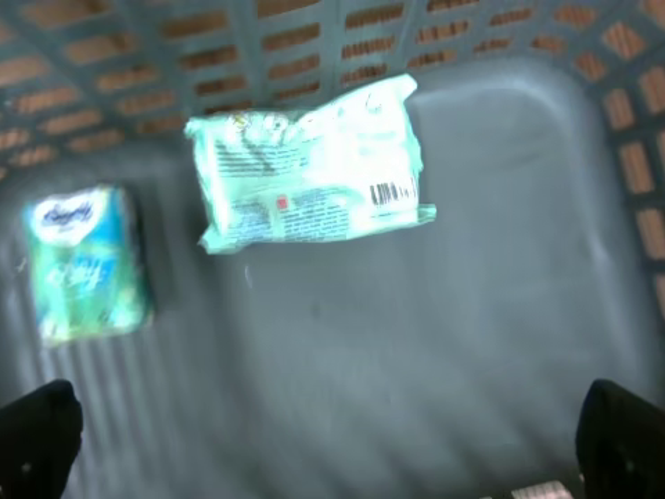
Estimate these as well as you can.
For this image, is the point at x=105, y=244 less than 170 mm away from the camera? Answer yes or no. No
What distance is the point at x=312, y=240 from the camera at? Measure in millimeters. The point at x=312, y=240 has a depth from the camera of 237 mm.
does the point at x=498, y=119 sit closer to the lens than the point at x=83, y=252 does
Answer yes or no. No
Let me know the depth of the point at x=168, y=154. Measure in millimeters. In camera coordinates, the point at x=168, y=154 has a depth of 252 mm.
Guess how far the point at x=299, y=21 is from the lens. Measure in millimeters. Seen from the camera, the point at x=299, y=21 lies at a depth of 180 mm.
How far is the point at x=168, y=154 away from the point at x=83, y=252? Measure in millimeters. distance from the point at x=168, y=154 to the point at x=83, y=252 is roughly 72 mm
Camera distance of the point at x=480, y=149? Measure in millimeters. Looking through the camera, the point at x=480, y=149 is about 264 mm away.
